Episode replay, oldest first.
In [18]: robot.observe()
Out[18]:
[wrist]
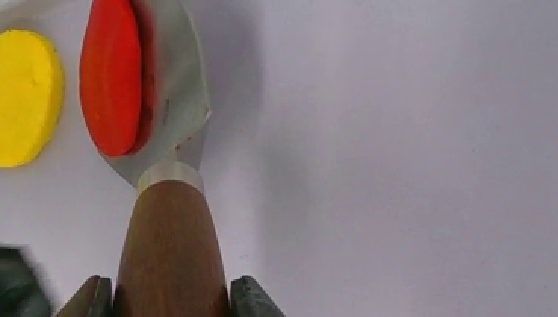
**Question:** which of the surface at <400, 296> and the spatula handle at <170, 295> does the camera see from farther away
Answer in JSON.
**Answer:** {"answer": "surface at <400, 296>"}

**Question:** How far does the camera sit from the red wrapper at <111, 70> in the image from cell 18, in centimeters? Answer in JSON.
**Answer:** {"answer_cm": 23.4}

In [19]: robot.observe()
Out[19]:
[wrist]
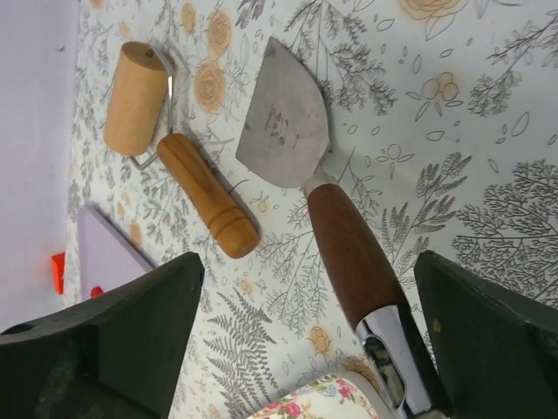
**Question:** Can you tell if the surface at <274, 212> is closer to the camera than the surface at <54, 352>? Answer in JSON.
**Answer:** {"answer": false}

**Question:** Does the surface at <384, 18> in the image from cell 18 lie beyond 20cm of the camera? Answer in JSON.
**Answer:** {"answer": true}

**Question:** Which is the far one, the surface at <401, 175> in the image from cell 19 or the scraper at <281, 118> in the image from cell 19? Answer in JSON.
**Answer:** {"answer": "scraper at <281, 118> in the image from cell 19"}

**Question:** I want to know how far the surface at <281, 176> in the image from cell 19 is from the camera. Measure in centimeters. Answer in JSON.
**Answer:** {"answer_cm": 26.2}

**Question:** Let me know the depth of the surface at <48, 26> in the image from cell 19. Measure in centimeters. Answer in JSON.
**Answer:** {"answer_cm": 44.6}

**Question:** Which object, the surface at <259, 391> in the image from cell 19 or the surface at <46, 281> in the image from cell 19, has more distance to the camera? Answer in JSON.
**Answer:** {"answer": "surface at <46, 281> in the image from cell 19"}

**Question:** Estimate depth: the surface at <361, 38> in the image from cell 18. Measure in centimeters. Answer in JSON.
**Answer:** {"answer_cm": 24.4}

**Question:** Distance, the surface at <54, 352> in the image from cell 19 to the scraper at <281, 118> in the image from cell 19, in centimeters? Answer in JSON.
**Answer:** {"answer_cm": 20.2}

